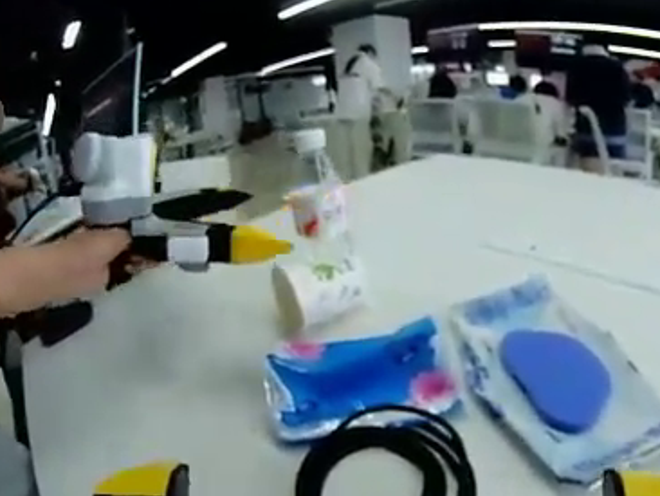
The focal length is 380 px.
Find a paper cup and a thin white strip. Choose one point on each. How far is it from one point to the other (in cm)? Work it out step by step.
Paper cup: at (312, 293), depth ≈ 33.4 cm
Thin white strip: at (323, 53), depth ≈ 493.2 cm
Gap in the image plane ≈ 397.4 cm
Depth gap = 493.2 - 33.4 = 459.8 cm
Straight-line distance = sqrt(gap in the image plane^2 + depth gap^2) = sqrt(397.4^2 + 459.8^2) = 607.7 cm
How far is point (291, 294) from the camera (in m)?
0.330
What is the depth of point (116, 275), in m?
0.275
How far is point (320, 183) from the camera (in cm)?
38.0
